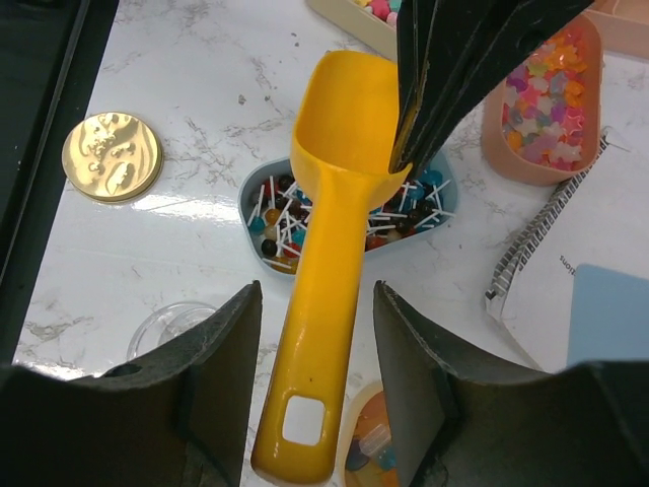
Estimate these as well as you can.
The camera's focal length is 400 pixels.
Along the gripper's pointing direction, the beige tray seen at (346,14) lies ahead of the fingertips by 35 centimetres.
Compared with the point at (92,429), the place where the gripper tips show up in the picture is higher.
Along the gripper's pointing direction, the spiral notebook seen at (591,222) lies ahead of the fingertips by 19 centimetres.
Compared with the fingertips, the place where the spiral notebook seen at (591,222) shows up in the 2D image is higher.
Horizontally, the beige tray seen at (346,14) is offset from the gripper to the right.
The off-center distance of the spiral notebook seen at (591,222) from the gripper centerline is 27 centimetres to the right.
